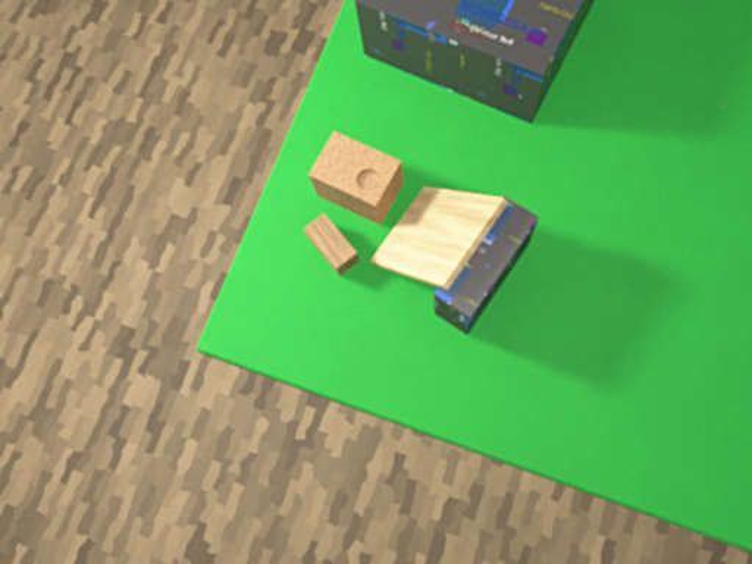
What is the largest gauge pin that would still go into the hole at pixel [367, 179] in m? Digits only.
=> 0.021
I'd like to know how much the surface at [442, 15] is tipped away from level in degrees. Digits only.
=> 0
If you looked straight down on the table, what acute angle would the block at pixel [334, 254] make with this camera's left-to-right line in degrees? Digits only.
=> 51
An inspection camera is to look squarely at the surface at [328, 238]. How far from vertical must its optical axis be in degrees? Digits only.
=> 0
